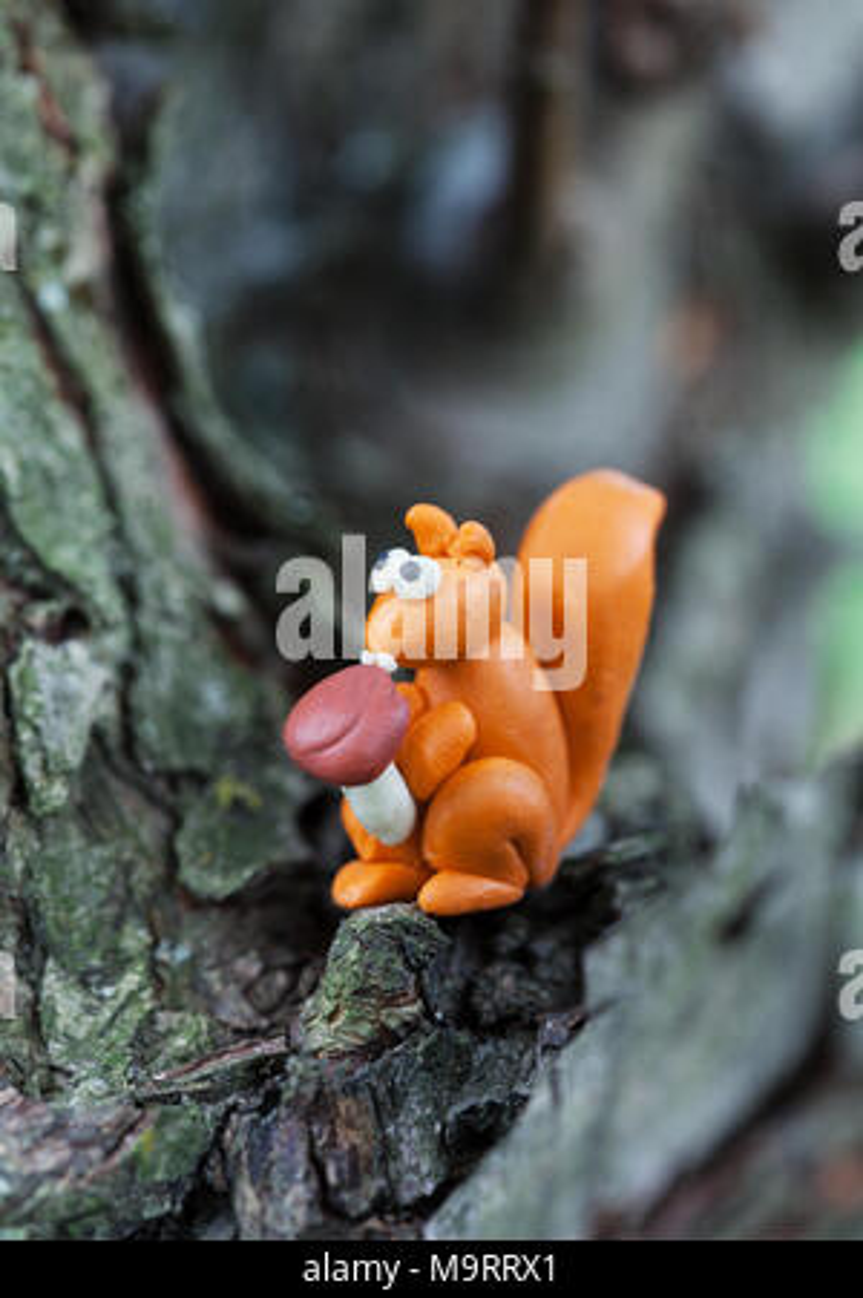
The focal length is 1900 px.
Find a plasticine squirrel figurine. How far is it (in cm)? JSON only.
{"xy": [481, 706], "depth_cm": 18.3}
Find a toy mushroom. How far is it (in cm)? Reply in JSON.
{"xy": [358, 746], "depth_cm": 17.2}
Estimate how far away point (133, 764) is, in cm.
20.3
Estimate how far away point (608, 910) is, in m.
0.20
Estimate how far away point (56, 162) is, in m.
0.23
